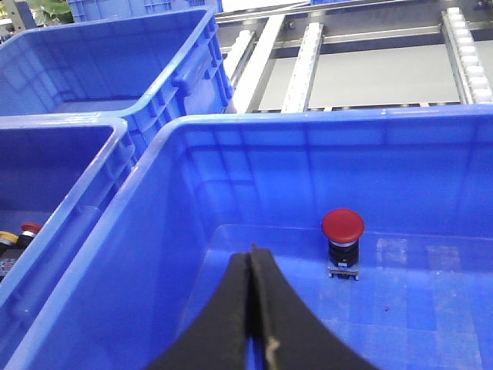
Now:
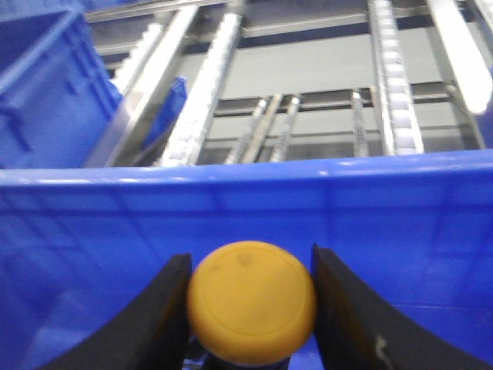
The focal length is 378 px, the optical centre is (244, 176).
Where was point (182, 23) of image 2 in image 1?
[273, 29]
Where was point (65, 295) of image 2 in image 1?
[220, 227]
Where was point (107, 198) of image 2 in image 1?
[298, 134]
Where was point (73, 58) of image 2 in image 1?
[209, 49]
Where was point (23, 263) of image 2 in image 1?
[202, 193]
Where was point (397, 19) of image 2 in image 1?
[470, 31]
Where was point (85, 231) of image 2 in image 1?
[265, 165]
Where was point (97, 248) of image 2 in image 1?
[266, 182]
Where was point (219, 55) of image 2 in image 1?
[309, 57]
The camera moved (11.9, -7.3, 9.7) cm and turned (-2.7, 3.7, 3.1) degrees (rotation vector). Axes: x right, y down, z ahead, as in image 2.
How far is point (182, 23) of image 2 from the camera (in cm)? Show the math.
Match in image 1: (273, 29)
Lens distortion: small
Without the rotation = (273, 29) rotated by (2.7, -3.7, -3.1) degrees = (240, 8)
Parallax in x = 240 - 182 = 58 px
Pixels from centre = 240 - 244 = -4 px
Depth = (focal length * move right - pixels from centre * move ahead) / parallax = (378 * 11.9 - (-4) * 9.7) / 58 = (4498.2 - (-38.8)) / 58 = 4537 / 58 = 78.2 cm
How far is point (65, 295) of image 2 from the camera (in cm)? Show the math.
Match in image 1: (220, 227)
Lens distortion: small
Without the rotation = (220, 227) rotated by (2.7, -3.7, -3.1) degrees = (198, 211)
Parallax in x = 198 - 65 = 133 px
Pixels from centre = 198 - 244 = -46 px
Depth = (focal length * move right - pixels from centre * move ahead) / parallax = (378 * 11.9 - (-46) * 9.7) / 133 = (4498.2 - (-446.2)) / 133 = 4944.4 / 133 = 37.2 cm
